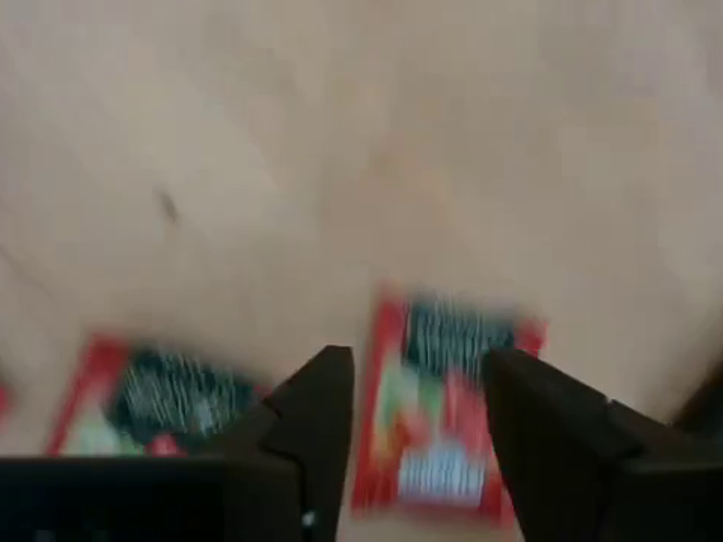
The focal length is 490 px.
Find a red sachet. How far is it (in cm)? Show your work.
Pixel: (446, 384)
Endpoints: (432, 511), (461, 305)
Apparent size = √((461 − 432)² + (511 − 305)²) = 208 px
Real size ≈ 7.5 cm
Distance from the camera = focal length × real size ÷ apparent size = 490 × 7.5 ÷ 208 = 17.7 cm
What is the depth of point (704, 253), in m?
0.20
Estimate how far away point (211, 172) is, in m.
0.16
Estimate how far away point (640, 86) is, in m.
0.20
